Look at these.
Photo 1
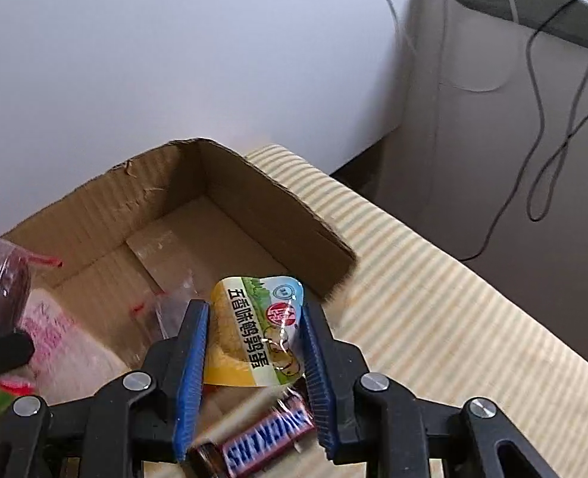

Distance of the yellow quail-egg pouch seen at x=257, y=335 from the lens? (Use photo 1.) About 10.8 centimeters.
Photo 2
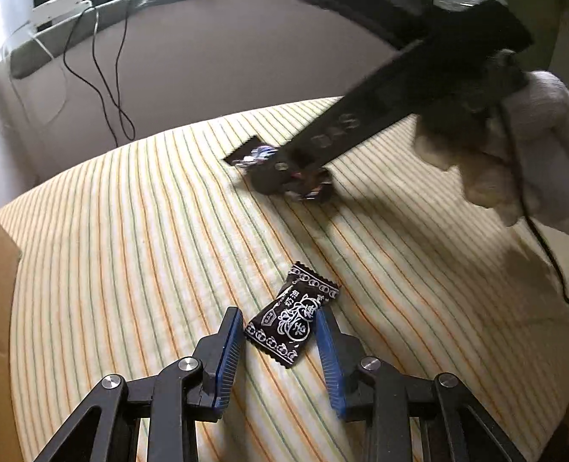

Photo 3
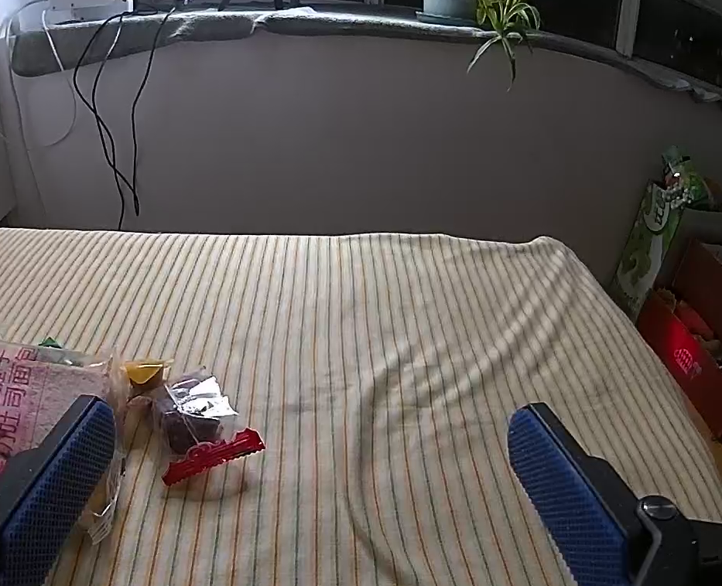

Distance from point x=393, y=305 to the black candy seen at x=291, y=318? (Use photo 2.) approx 5.9 centimeters
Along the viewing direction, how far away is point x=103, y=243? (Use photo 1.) Point x=103, y=243 sits about 25.0 centimeters away.
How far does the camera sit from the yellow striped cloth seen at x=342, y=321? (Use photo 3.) 34.2 centimeters, roughly.
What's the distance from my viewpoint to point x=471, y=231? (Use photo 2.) Around 17.2 centimeters.
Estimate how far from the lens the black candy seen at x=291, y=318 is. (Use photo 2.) Around 11.9 centimeters.
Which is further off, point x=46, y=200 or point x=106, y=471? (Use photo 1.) Point x=46, y=200.
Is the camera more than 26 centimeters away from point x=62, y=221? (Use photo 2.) No
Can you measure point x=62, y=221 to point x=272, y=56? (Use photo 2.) Approximately 54.4 centimeters.
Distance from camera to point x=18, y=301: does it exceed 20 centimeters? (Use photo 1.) No
